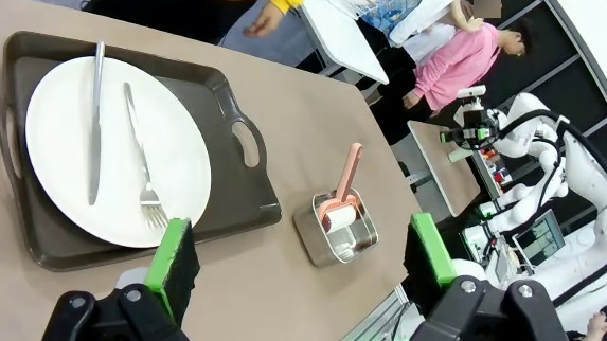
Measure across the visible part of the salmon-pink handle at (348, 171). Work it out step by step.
Actual size ≈ 11.0 cm
Edges: (339, 201), (358, 143)
Size in the image = √((358 - 339)² + (201 - 143)²) = 61 px
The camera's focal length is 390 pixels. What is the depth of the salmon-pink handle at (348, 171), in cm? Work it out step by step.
Distance from the camera = focal length × actual size / size in the image = 390 × 11.0 / 61 = 70.3 cm
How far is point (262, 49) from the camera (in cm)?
266.0
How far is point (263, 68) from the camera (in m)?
0.849
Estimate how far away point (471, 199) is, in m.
2.347
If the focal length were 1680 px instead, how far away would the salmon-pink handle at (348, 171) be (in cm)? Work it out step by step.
Distance from the camera = focal length × actual size / size in the image = 1680 × 11.0 / 61 = 303.0 cm
